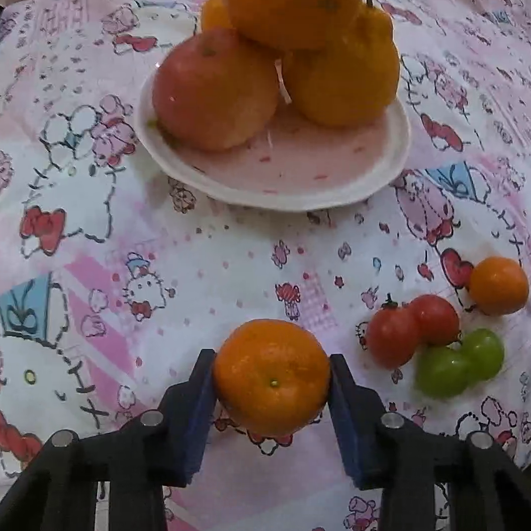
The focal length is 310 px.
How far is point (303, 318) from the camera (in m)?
0.17
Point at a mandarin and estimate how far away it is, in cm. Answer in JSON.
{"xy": [270, 367], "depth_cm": 9.8}
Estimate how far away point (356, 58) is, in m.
0.15
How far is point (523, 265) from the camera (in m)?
0.20
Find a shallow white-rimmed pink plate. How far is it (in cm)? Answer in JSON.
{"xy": [298, 165], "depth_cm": 20.0}
